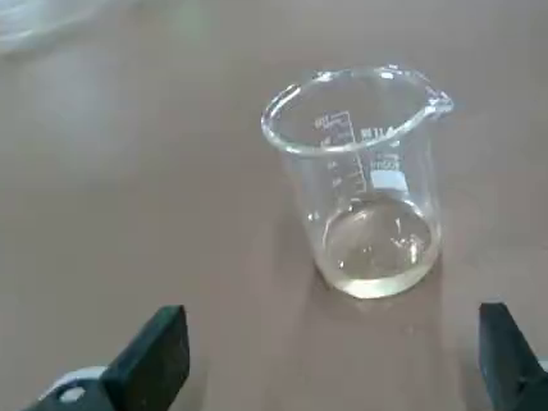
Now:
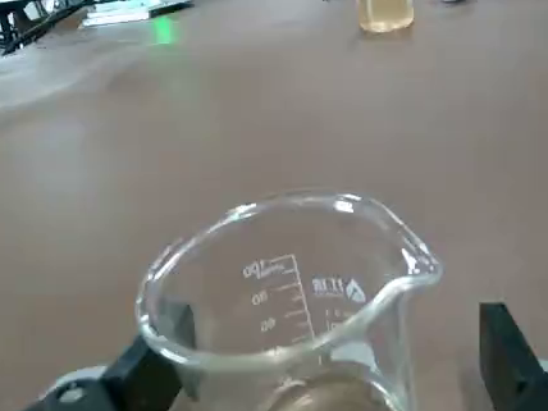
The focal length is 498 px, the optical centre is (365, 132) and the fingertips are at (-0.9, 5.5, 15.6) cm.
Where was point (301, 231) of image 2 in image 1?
[357, 93]
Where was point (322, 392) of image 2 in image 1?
[370, 210]
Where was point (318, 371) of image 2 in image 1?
[366, 195]
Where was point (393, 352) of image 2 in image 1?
[421, 163]
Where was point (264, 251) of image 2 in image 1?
[330, 108]
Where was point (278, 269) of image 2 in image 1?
[337, 122]
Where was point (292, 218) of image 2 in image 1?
[352, 83]
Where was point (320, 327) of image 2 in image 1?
[366, 165]
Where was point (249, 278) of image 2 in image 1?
[318, 128]
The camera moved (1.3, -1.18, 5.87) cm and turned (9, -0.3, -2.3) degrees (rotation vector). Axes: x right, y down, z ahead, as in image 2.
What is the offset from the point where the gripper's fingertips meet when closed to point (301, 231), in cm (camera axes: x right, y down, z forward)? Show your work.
Match in image 1: (357, 93)
Lens distortion: small
Corrected for the turn = (357, 93) rotated by (-9, 0.3, 2.3) degrees = (360, 171)
Shift in y = 171 - 231 = -60 px
Pixels from centre = 171 - 132 = 39 px
Depth = (focal length · move down - pixels from centre · move ahead) / shift = (498 · (-1.18) - 39 · 5.87) / (-60) = (-587.64 - 228.93) / (-60) = -816.57 / (-60) = 13.6 cm
Right of the camera = (x - centre x) · depth / focal length = (301 - 365) · 13.6 / 498 = -1.7 cm
Down from the camera = (y - centre y) · depth / focal length = (231 - 132) · 13.6 / 498 = 2.7 cm
Offset = (right, down, depth) - fingertips = (-1.7, 2.7, 13.6) - (-0.9, 5.5, 15.6) = (-0.8, -2.8, -2.0) cm
Between the fingers? no
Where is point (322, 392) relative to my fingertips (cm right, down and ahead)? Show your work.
Match in image 1: (370, 210)
Lens distortion: small
Corrected for the turn = (370, 210) rotated by (-9, 0.3, 2.3) degrees = (368, 293)
Shift in y = 293 - 392 = -99 px
Pixels from centre = 293 - 132 = 161 px
Depth = (focal length · move down - pixels from centre · move ahead) / shift = (498 · (-1.18) - 161 · 5.87) / (-99) = (-587.64 - 945.07) / (-99) = -1532.71 / (-99) = 15.5 cm
Right of the camera = (x - centre x) · depth / focal length = (322 - 365) · 15.5 / 498 = -1.3 cm
Down from the camera = (y - centre y) · depth / focal length = (392 - 132) · 15.5 / 498 = 8.1 cm
Offset = (right, down, depth) - fingertips = (-1.3, 8.1, 15.5) - (-0.9, 5.5, 15.6) = (-0.4, 2.6, -0.1) cm
Between the fingers? no
